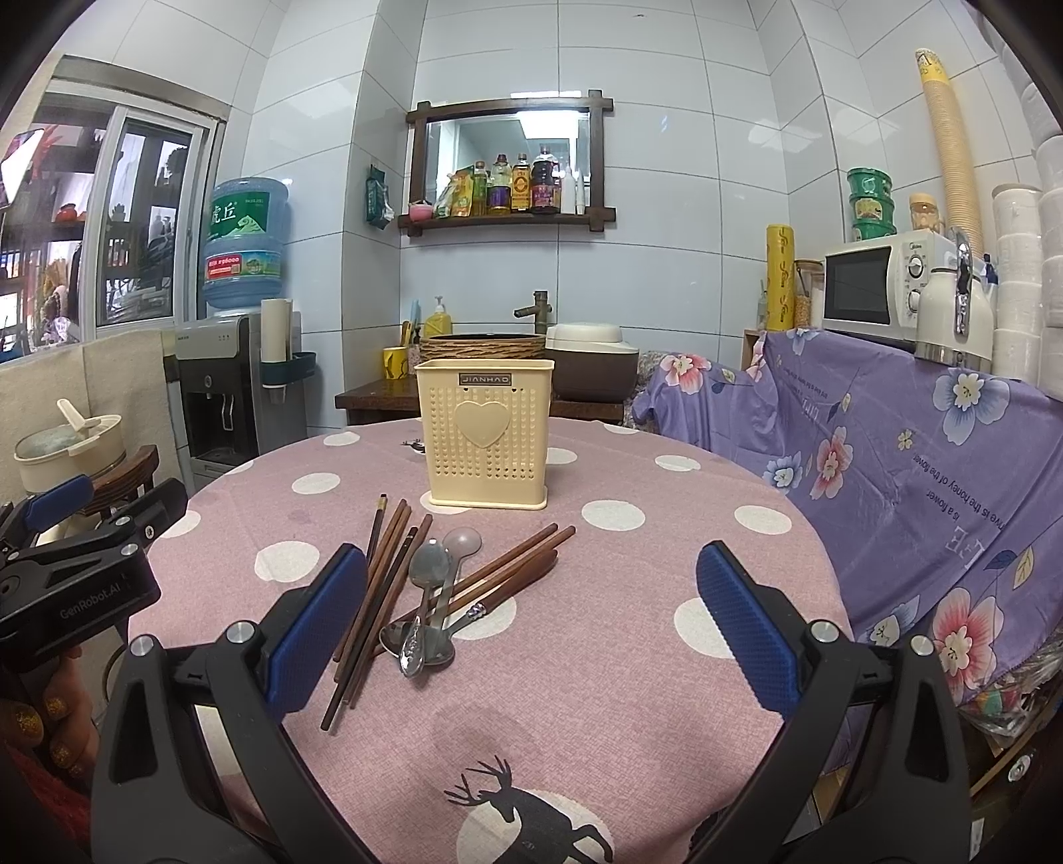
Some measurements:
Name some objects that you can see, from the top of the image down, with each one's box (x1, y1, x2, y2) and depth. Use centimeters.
1. wood framed mirror: [399, 90, 616, 237]; 125.9 cm
2. blue water bottle: [203, 177, 288, 310]; 82.0 cm
3. cream plastic basket: [416, 360, 554, 510]; 41.4 cm
4. wooden chopstick: [333, 498, 411, 662]; 30.9 cm
5. wooden chopstick: [342, 514, 433, 704]; 25.5 cm
6. wooden chopstick: [374, 526, 576, 656]; 30.1 cm
7. wooden chopstick: [320, 528, 417, 731]; 23.4 cm
8. metal spoon: [397, 539, 452, 678]; 30.9 cm

